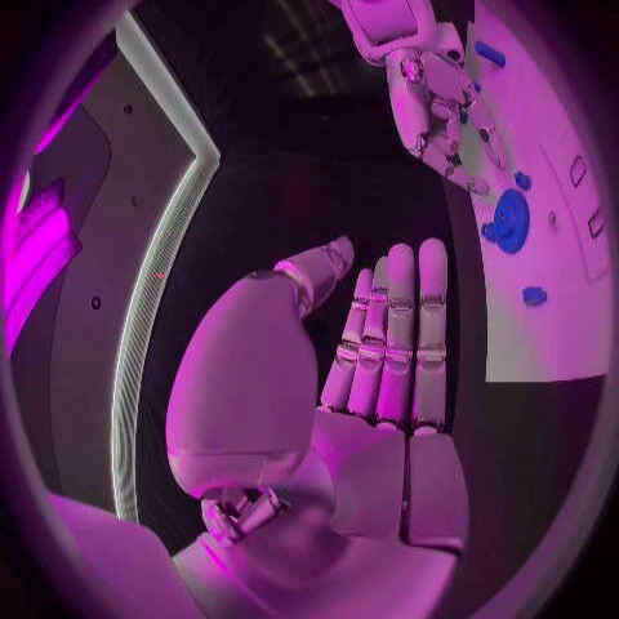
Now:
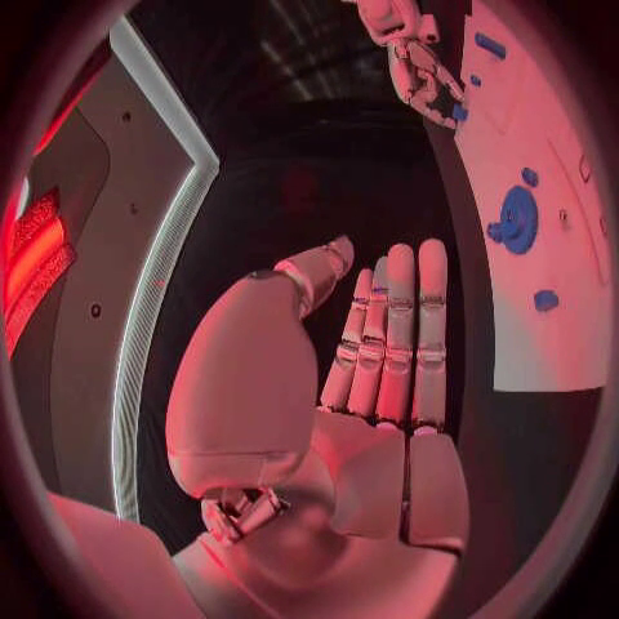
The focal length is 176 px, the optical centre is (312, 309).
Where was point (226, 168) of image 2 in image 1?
[227, 162]
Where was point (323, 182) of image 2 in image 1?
[324, 179]
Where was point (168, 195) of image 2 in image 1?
[168, 188]
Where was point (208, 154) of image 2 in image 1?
[209, 147]
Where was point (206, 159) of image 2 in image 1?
[207, 153]
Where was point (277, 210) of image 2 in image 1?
[278, 206]
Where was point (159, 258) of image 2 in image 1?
[159, 251]
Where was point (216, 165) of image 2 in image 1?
[216, 159]
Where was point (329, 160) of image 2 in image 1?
[330, 157]
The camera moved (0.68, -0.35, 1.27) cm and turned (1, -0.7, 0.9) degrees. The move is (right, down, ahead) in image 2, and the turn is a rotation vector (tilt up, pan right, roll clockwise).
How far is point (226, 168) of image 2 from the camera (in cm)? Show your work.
In image 1: (227, 162)
Lens distortion: too large to triangulate
Estimated depth ≈ 123.9 cm
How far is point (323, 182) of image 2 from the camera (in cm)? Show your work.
In image 1: (324, 179)
Lens distortion: too large to triangulate
Estimated depth ≈ 84.6 cm
